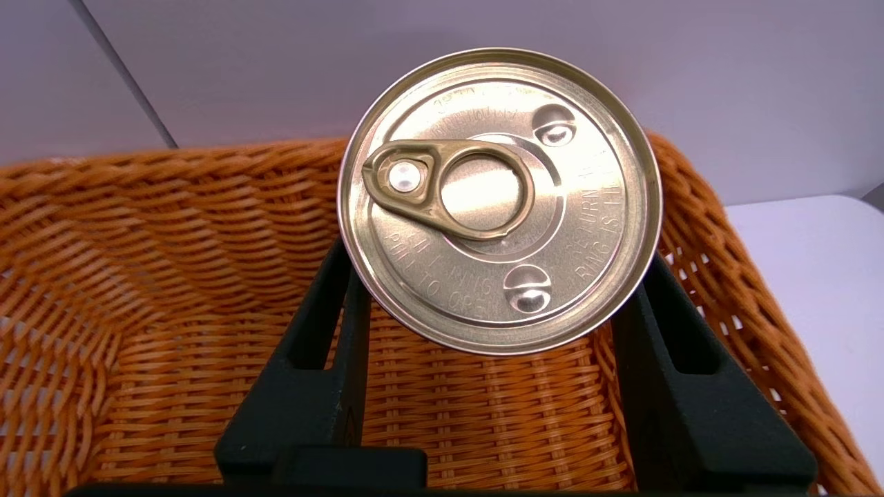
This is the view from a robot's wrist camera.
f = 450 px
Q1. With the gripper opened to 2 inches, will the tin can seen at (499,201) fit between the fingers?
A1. nope

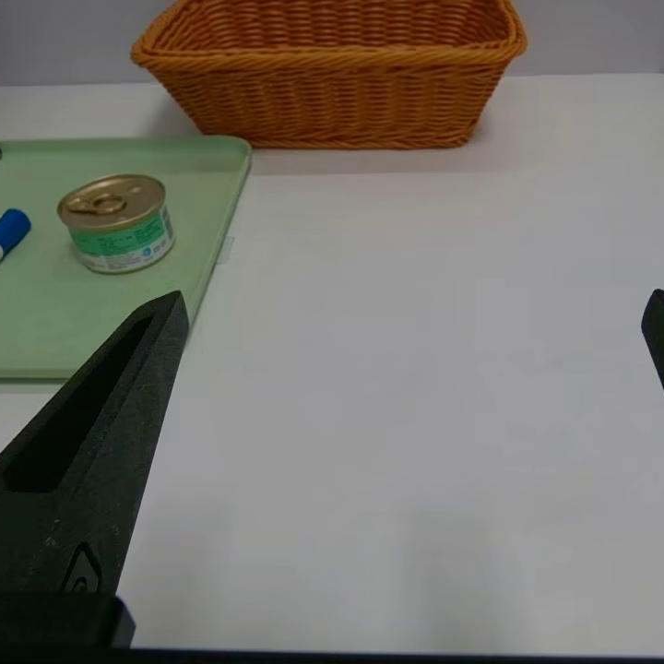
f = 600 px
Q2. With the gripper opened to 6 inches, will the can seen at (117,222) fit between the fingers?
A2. yep

